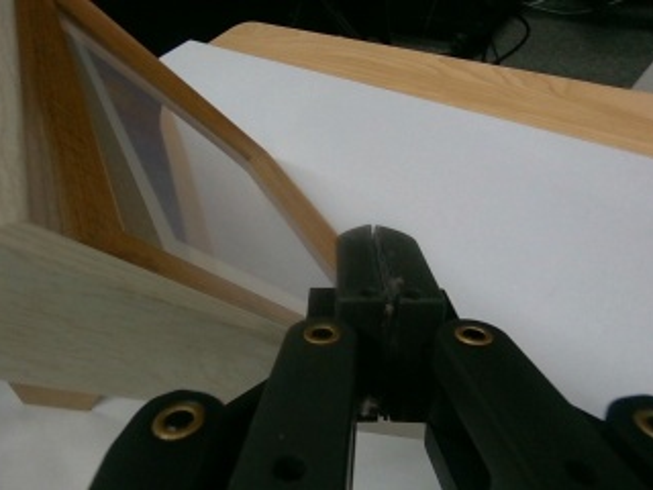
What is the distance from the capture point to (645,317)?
0.701 ft

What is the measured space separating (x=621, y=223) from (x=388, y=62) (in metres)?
0.29

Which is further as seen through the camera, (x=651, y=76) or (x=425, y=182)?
(x=651, y=76)

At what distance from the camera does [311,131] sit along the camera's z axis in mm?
375

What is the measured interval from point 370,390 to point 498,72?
40.2 centimetres

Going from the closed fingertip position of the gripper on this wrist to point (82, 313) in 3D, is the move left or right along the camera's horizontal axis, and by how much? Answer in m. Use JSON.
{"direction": "left", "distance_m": 0.047}

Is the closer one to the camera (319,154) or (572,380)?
(572,380)

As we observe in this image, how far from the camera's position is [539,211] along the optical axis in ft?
0.88

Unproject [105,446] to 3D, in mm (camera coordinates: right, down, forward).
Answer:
(-115, 105, 230)

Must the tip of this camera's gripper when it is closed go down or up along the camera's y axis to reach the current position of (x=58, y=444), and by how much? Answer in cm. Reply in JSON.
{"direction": "down", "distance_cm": 10.0}

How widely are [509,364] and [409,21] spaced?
5.319 ft

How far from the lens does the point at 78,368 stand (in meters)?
0.08

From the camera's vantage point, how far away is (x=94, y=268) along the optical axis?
0.07 m

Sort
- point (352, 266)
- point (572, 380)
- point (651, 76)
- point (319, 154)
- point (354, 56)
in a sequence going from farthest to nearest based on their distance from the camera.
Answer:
point (651, 76) → point (354, 56) → point (319, 154) → point (572, 380) → point (352, 266)

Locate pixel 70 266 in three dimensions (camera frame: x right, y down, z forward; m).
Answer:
(-0.037, 0.003, 0.063)

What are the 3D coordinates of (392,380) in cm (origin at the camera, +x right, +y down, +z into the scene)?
(1.2, 2.5, 8.2)

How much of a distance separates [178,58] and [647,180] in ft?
1.62

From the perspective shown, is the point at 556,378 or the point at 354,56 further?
the point at 354,56

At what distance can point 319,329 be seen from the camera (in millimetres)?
75

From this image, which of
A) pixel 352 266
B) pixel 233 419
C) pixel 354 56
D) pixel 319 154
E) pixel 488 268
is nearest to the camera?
pixel 233 419

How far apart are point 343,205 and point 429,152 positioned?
78 mm

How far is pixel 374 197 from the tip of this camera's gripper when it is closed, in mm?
201

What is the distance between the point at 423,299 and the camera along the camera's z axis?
7.9cm

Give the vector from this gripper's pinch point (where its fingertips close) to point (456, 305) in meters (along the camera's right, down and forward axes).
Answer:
(0.061, 0.026, 0.128)

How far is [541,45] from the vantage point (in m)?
1.47

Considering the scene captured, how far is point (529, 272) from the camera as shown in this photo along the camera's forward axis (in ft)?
0.80

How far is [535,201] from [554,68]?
4.460 ft
